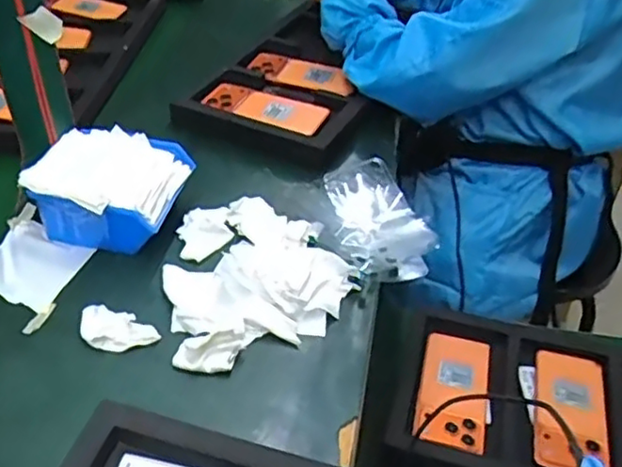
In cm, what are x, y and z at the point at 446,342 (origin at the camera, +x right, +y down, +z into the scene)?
(16.8, 13.5, 80.9)

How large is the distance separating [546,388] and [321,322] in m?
0.348

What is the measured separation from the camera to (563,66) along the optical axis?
32.08 inches

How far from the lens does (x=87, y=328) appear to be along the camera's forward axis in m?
0.554

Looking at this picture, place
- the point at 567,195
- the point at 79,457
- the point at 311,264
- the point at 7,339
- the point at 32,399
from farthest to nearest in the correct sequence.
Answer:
the point at 567,195, the point at 311,264, the point at 7,339, the point at 32,399, the point at 79,457

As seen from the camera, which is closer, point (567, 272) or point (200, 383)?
point (200, 383)

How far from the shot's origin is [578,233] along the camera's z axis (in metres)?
1.006

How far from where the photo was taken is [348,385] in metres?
0.529

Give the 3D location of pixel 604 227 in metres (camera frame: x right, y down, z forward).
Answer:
(0.465, -0.010, 1.046)

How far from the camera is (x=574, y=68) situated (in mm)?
824

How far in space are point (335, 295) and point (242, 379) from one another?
12.3 cm

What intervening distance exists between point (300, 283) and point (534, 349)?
37.7cm

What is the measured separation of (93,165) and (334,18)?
1.347 feet

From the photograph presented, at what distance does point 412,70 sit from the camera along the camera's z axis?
79.0cm

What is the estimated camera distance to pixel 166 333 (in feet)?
1.841

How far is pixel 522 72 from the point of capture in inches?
31.12

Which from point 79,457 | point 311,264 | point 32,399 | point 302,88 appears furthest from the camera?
point 302,88

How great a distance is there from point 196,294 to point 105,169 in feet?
0.526

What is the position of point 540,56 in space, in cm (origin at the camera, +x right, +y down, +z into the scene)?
(27.6, -21.3, 79.0)

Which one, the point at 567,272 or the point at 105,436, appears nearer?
the point at 105,436

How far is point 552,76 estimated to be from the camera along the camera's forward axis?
0.824 m

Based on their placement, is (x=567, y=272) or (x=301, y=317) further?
(x=567, y=272)

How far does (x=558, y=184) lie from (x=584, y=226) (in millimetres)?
89
